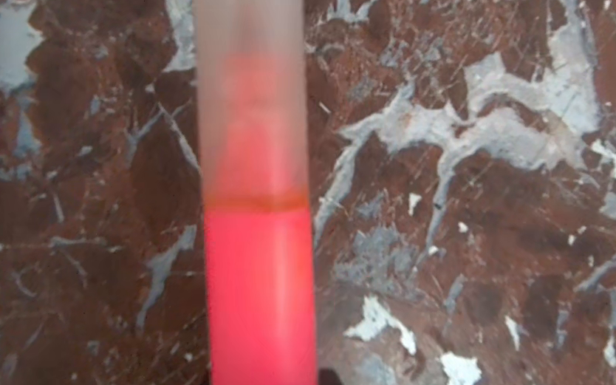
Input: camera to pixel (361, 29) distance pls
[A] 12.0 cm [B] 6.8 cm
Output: A
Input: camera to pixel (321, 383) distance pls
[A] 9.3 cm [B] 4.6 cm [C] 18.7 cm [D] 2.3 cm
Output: A
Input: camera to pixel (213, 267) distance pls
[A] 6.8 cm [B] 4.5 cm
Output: A
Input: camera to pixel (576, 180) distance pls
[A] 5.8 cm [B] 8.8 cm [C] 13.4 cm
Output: C
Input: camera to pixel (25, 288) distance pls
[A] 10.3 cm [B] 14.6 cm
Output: A
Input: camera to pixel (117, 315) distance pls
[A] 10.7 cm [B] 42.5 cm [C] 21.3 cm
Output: A
